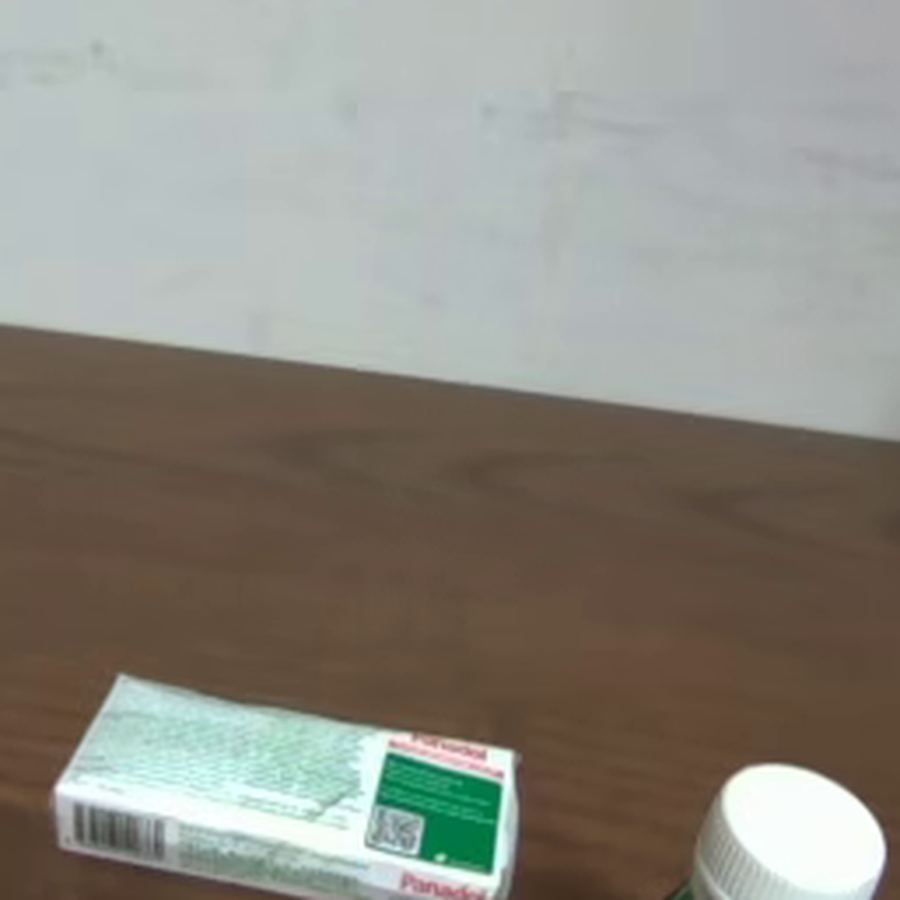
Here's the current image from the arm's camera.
Operator: How long is it, the green-and-white box at 299,803? [metres]
Robot: 0.121 m
Operator: For the green-and-white box at 299,803, is its width over 0.037 m?
Robot: yes
Operator: Can you see whether the white cap at 789,863 or the green-and-white box at 299,803 is farther from the camera?
Robot: the green-and-white box
